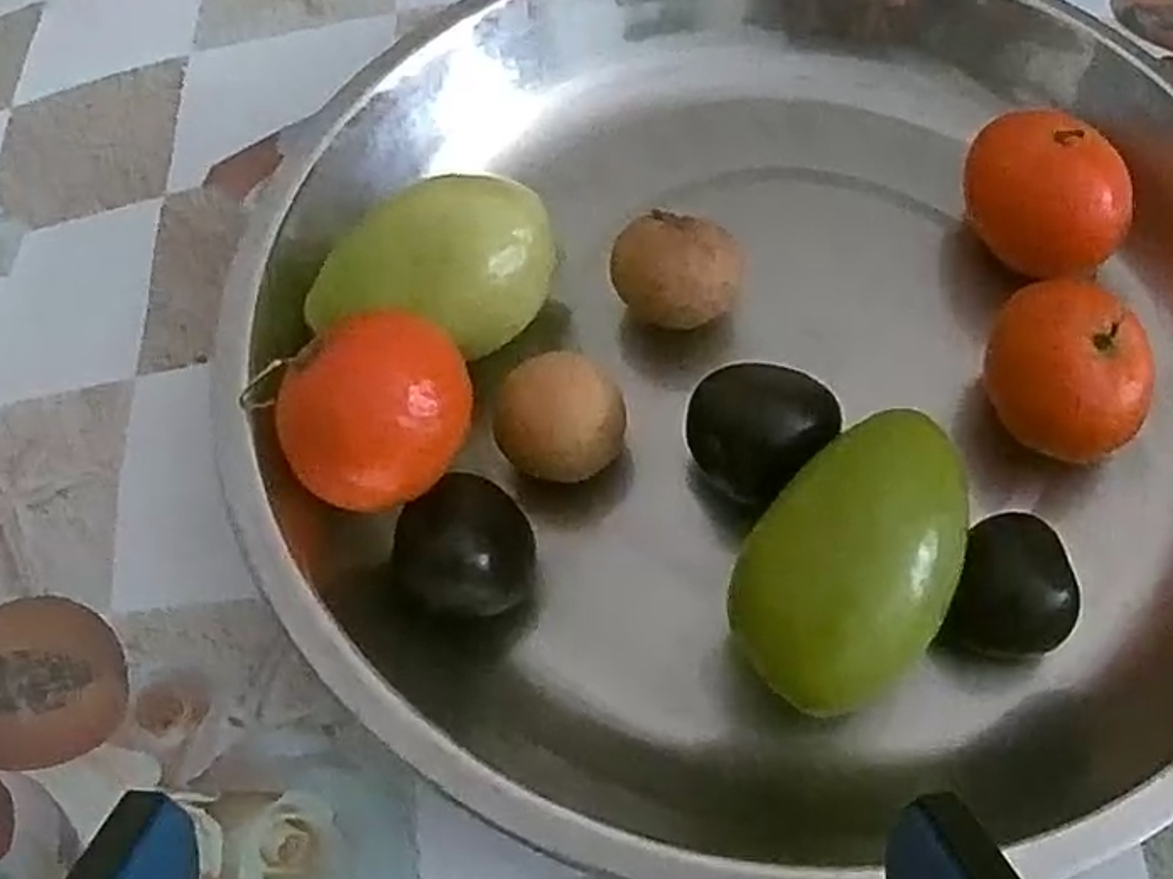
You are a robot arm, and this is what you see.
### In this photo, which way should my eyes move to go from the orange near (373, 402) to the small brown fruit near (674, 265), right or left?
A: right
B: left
A

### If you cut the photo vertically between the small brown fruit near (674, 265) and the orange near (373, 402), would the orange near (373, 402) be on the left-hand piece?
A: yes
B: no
A

